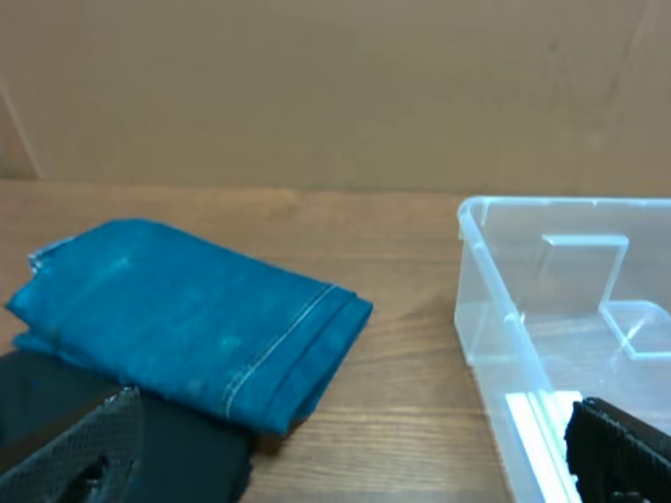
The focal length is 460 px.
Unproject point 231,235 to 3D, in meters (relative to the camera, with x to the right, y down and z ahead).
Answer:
(-0.134, -0.021, 0.597)

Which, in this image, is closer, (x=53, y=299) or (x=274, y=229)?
(x=53, y=299)

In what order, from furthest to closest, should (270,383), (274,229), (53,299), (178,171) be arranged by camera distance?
(178,171) > (274,229) > (53,299) > (270,383)

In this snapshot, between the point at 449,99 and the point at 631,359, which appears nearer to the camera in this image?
the point at 631,359

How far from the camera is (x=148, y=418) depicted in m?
0.344

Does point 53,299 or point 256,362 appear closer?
point 256,362

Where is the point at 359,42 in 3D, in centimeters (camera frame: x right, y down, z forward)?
(3.1, -26.5, 57.3)

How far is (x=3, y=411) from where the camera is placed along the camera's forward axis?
345 mm

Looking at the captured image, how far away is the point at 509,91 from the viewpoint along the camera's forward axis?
1.993 feet

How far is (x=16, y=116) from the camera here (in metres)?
0.642

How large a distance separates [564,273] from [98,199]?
2.019ft

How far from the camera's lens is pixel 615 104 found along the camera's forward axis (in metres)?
0.614

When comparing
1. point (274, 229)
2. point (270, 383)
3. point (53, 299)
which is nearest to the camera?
point (270, 383)

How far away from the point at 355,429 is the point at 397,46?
0.460m

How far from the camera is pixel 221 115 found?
0.632 meters

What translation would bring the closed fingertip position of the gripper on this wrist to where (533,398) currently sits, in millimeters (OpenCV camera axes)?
(113, 54, 167)

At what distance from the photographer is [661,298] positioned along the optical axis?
0.491 meters

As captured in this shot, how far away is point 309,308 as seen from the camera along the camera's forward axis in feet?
1.407

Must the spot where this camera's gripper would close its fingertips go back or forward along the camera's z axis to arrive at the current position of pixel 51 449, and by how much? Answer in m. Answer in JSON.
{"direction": "back", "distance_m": 0.026}

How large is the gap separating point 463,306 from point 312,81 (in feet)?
1.174

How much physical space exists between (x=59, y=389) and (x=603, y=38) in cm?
71.0

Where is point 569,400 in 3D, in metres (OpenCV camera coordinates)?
(0.214, 0.136, 0.403)

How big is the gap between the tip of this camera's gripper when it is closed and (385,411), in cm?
32.2

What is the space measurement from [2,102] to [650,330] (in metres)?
0.857

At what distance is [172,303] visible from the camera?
0.417 metres

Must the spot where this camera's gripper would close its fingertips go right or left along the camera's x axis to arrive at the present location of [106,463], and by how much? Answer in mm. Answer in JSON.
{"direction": "left", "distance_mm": 46}

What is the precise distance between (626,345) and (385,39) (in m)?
0.453
